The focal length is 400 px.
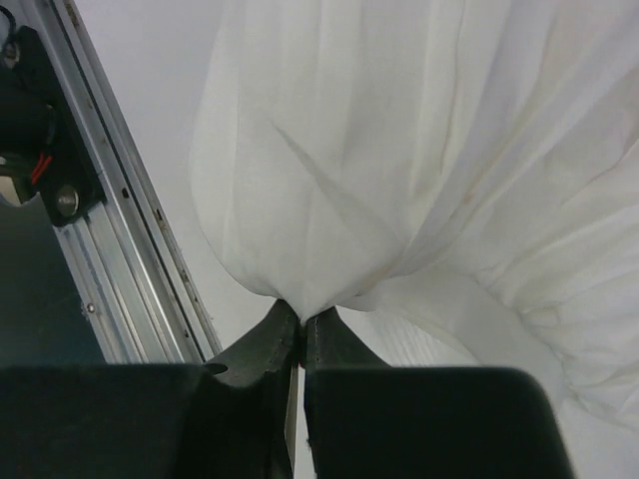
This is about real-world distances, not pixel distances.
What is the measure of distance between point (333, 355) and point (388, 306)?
0.183 metres

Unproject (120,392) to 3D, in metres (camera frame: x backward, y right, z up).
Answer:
(-0.032, -0.017, -0.012)

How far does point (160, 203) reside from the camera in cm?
34.1

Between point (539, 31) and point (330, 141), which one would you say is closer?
point (330, 141)

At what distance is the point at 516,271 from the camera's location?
223mm

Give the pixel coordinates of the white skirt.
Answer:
(399, 170)

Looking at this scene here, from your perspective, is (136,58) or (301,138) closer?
(301,138)

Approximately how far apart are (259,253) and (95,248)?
1.045 feet

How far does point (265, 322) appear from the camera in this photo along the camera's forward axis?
104 mm

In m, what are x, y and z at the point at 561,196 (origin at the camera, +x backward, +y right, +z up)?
(-0.214, 0.132, 0.025)

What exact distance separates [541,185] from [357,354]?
182mm

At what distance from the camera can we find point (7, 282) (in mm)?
440

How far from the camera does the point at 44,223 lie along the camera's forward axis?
40.5cm

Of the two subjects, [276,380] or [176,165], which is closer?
[276,380]

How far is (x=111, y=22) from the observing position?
352 millimetres

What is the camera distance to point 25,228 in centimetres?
41.8

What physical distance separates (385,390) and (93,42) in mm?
442

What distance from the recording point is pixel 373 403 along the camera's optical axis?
0.032 metres
